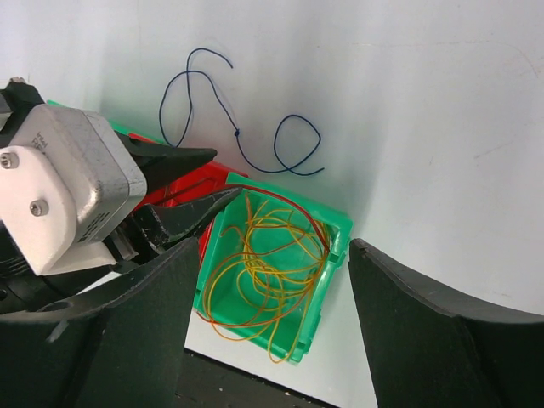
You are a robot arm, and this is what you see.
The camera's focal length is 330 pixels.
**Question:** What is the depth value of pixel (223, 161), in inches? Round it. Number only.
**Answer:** 16

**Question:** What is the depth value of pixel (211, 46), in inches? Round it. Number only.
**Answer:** 15

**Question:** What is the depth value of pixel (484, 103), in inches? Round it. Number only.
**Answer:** 12

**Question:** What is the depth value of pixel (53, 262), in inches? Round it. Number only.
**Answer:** 5

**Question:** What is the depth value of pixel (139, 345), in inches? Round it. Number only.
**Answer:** 3

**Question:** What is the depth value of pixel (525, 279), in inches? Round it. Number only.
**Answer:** 12

